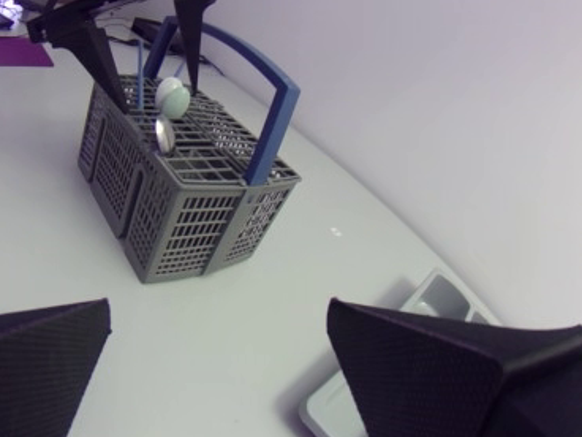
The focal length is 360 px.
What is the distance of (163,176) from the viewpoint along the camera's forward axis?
268 millimetres

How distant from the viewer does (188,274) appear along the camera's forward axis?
0.340 meters

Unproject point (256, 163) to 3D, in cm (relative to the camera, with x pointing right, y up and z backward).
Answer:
(-2.7, 4.5, -29.1)

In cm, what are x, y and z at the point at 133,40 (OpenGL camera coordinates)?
(-47.5, 57.1, -95.8)

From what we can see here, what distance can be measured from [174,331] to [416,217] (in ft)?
2.045

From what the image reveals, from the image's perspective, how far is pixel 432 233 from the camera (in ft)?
2.467

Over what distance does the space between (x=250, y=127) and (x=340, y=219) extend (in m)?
0.311

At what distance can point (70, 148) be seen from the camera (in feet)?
1.346

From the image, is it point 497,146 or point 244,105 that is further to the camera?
point 244,105

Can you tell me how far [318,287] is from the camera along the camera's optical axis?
1.444 feet

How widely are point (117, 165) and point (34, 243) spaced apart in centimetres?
11.3

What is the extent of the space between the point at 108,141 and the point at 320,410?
32.1 cm

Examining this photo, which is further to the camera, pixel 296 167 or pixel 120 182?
pixel 296 167

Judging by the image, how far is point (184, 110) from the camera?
13.23 inches

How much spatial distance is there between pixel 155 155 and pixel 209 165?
46 millimetres

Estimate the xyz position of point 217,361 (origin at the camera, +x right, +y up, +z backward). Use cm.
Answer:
(-5.9, -12.3, -28.6)

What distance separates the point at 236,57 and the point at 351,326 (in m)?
1.079

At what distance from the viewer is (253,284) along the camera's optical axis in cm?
38.8

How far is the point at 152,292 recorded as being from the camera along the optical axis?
0.308 m

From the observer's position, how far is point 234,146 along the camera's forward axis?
1.142 ft

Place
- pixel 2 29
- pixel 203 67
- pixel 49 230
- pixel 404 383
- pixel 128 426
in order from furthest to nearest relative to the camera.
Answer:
pixel 203 67 > pixel 2 29 > pixel 49 230 > pixel 128 426 > pixel 404 383

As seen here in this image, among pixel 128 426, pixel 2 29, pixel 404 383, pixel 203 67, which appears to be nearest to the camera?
pixel 404 383
